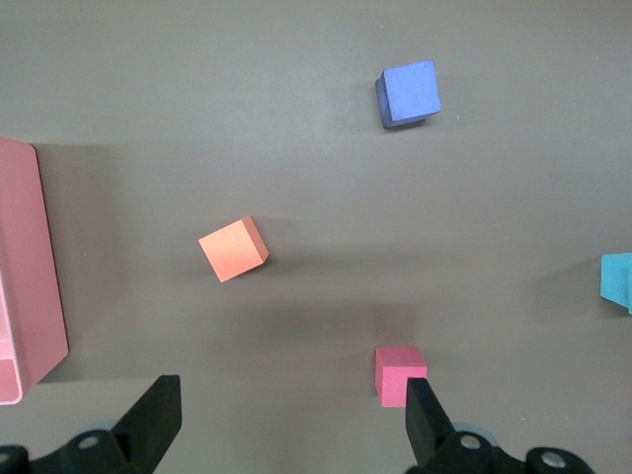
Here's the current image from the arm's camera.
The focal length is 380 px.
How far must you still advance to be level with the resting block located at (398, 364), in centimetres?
33.0 cm
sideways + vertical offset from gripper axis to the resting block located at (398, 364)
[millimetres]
115 mm to the right, 130 mm down
